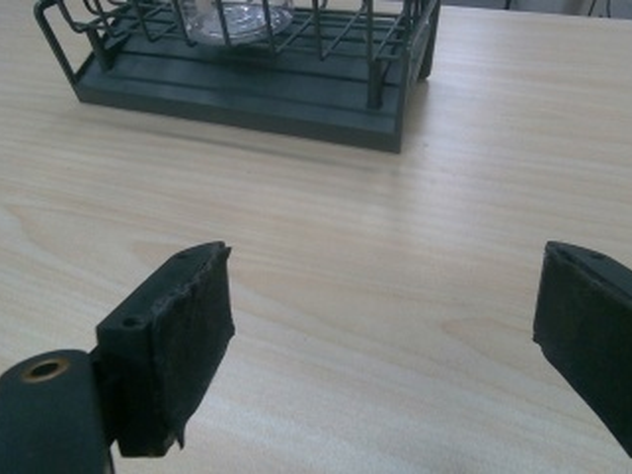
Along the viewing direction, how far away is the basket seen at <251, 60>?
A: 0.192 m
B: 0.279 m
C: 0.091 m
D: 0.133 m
B: 0.279 m
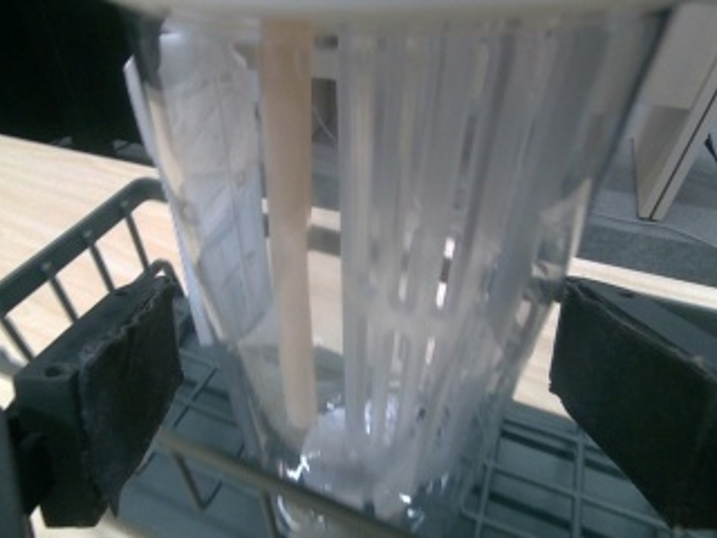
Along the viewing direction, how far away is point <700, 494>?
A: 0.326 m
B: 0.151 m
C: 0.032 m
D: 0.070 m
D: 0.070 m
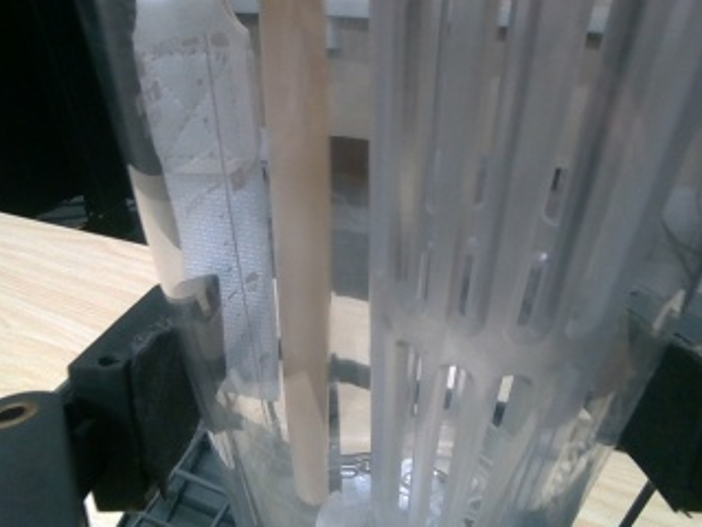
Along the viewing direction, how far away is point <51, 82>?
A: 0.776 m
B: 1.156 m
B: 1.156 m
